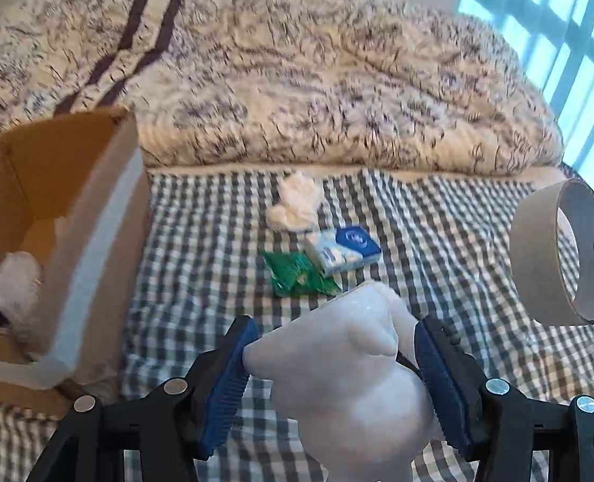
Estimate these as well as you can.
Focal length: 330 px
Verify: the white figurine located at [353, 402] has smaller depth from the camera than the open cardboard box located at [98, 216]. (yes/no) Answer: yes
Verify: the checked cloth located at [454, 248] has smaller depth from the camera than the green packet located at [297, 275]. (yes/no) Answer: no
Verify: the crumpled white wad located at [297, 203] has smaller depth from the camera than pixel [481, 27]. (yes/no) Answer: yes
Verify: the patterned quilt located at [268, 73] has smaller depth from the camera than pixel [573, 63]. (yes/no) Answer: yes
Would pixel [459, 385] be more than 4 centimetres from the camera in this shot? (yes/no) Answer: yes
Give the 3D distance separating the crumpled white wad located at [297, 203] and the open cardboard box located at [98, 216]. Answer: 21.8 centimetres
